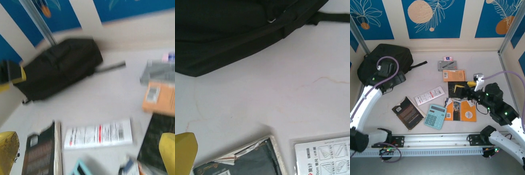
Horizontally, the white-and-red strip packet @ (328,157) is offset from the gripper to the right.
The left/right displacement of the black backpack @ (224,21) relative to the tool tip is 6.8 cm left.
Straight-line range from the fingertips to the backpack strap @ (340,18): 37.0 cm.
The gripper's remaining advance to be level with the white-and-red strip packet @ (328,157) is 13.6 cm.
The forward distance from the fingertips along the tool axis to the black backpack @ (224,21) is 15.3 cm.
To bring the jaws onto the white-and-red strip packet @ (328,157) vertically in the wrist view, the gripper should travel 19.5 cm down.
